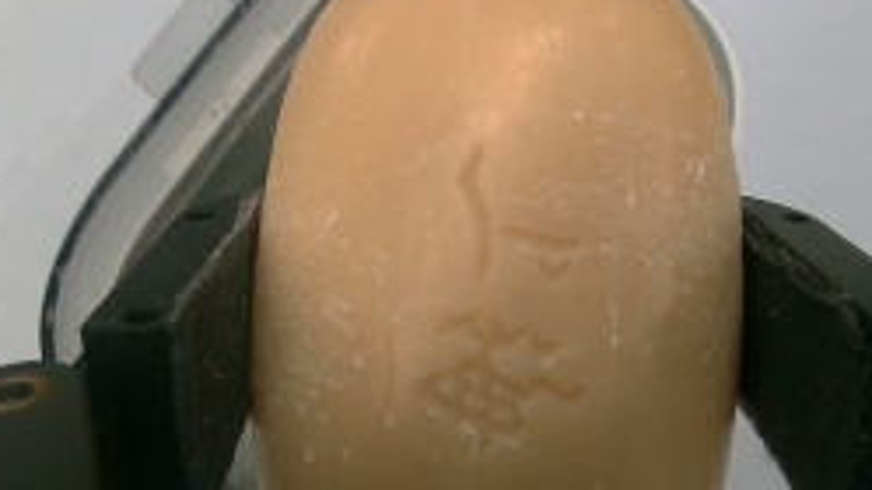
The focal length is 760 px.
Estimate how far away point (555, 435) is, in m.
0.081
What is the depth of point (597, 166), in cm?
8.4
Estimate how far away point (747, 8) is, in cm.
18.7
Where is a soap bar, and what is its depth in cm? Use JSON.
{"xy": [495, 358], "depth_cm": 8.1}
